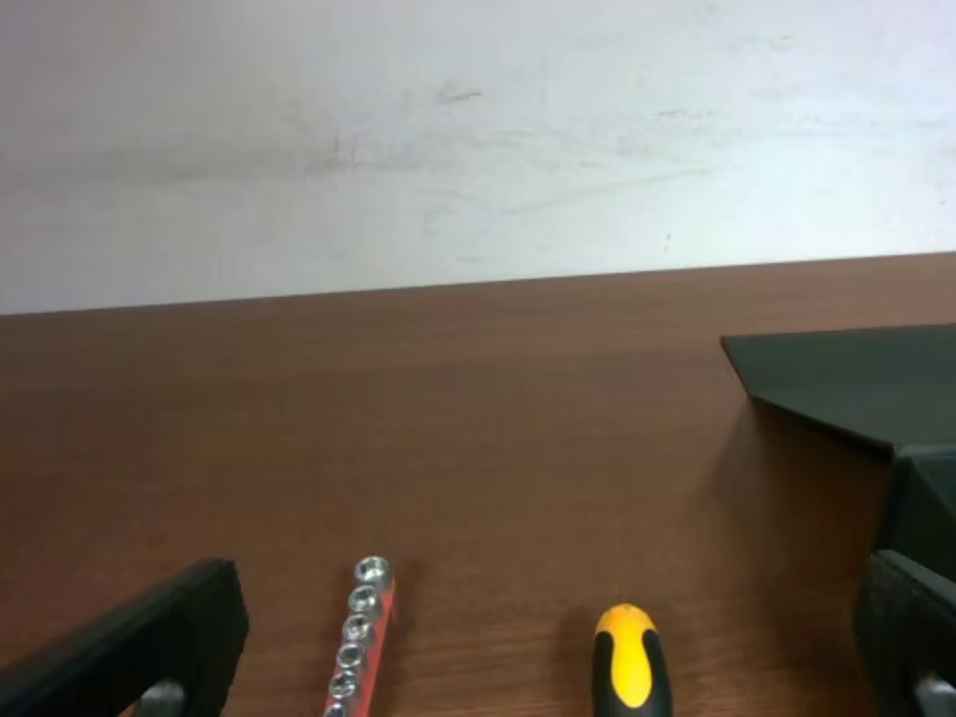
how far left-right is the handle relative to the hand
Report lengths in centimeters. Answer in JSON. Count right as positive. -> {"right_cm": 2.8}
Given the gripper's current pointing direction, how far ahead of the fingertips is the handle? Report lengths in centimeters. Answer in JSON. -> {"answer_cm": 9.1}
